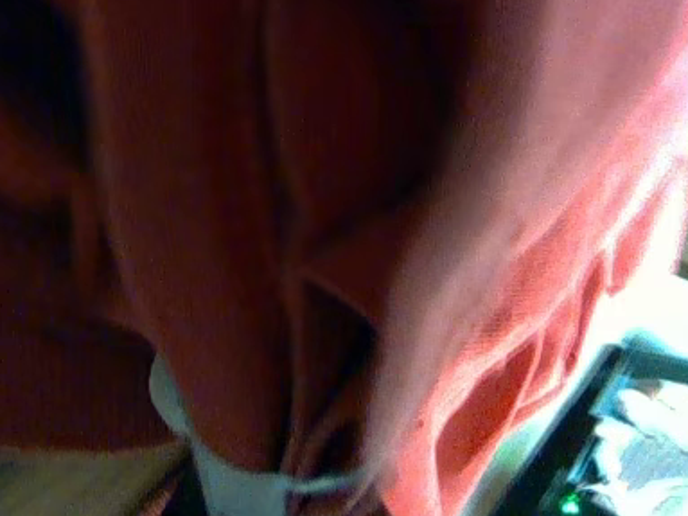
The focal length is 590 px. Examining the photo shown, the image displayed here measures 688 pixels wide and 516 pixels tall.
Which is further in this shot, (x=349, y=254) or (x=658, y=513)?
(x=658, y=513)

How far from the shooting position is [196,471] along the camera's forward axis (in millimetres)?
72

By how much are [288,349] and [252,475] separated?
1.6 cm

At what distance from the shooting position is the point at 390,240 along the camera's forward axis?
7.8 cm

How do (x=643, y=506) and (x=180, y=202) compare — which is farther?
(x=643, y=506)

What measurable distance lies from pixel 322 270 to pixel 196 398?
23 millimetres

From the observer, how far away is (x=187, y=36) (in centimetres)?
6.1

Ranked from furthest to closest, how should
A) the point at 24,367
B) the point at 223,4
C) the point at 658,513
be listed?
1. the point at 658,513
2. the point at 24,367
3. the point at 223,4

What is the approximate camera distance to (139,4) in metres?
0.059

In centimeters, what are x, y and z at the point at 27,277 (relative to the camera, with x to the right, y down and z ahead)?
(-4.5, 0.3, 8.0)

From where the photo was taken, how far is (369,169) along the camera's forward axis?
0.074 m

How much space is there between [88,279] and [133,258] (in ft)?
0.051

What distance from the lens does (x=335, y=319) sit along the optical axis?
2.97 inches

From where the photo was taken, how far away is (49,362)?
0.085m

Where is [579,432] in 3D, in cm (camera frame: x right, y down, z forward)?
(20.3, 15.1, 53.5)

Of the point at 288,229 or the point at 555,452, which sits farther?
the point at 555,452

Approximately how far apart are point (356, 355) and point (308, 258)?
0.048 feet

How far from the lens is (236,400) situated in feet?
0.242

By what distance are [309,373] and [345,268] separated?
14 millimetres

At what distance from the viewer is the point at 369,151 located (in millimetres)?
73

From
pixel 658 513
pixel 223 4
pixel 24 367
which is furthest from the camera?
pixel 658 513

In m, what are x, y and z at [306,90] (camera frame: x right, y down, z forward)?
(-0.004, -0.019, 0.067)

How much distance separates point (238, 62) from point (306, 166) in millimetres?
14
